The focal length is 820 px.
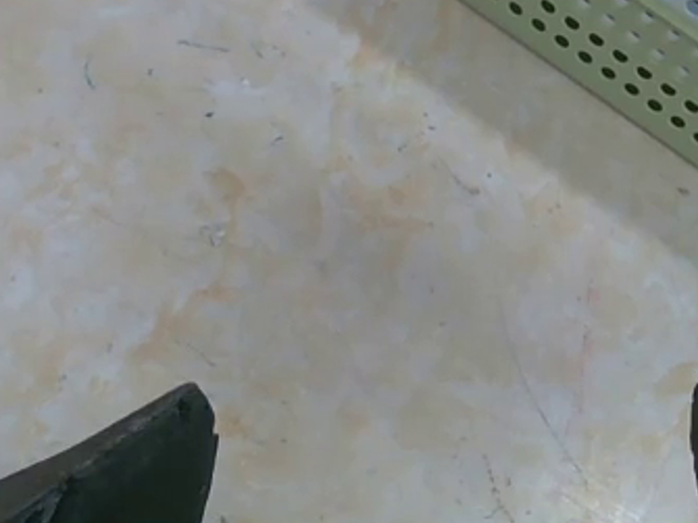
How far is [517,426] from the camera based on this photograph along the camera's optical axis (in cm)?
36.4

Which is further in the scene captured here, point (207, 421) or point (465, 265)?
point (465, 265)

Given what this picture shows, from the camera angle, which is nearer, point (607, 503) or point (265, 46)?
point (607, 503)

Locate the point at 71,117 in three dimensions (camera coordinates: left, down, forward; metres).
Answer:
(0.126, -0.065, 0.394)

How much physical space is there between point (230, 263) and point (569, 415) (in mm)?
171

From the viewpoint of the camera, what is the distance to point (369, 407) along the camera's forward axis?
0.36 m

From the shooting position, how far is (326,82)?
0.42 m

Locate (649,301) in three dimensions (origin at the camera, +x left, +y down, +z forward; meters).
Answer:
(-0.152, 0.020, 0.397)

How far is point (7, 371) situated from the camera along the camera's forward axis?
1.140 ft

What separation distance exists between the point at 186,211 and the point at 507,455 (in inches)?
7.21

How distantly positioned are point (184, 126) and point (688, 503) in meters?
0.30

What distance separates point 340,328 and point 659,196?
0.19 meters

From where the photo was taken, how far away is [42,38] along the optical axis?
0.41m

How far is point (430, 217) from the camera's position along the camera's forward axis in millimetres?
398

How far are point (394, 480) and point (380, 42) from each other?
0.23 m

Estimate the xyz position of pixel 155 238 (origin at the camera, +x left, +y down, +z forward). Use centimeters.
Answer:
(8.5, -1.0, 37.7)

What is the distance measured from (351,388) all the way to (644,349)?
147 millimetres

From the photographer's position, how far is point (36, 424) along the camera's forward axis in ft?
1.12

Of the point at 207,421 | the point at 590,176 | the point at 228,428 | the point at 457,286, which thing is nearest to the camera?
the point at 207,421

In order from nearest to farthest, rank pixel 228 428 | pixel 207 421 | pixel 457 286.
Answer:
pixel 207 421, pixel 228 428, pixel 457 286

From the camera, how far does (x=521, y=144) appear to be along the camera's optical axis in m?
0.42

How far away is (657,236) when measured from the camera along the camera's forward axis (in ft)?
1.35
